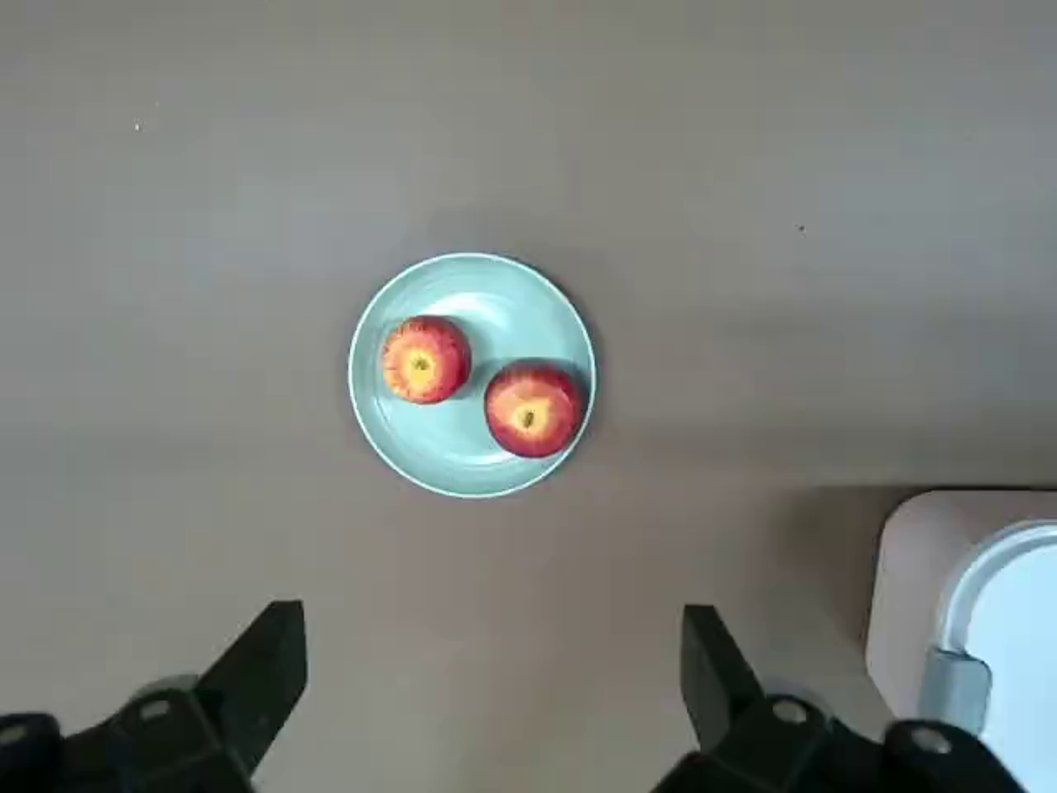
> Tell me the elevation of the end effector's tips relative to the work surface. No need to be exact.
The tips are 391 mm up.
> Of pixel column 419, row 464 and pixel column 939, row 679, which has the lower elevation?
It's pixel column 419, row 464.
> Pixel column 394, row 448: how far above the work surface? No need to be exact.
It's 16 mm up.
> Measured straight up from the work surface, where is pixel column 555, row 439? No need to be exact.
It's 67 mm up.
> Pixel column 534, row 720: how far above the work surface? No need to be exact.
Its height is 0 mm.
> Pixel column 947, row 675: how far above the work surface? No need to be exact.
It's 164 mm up.
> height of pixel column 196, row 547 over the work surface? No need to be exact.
It's 0 mm up.
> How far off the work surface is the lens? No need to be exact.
It's 535 mm up.
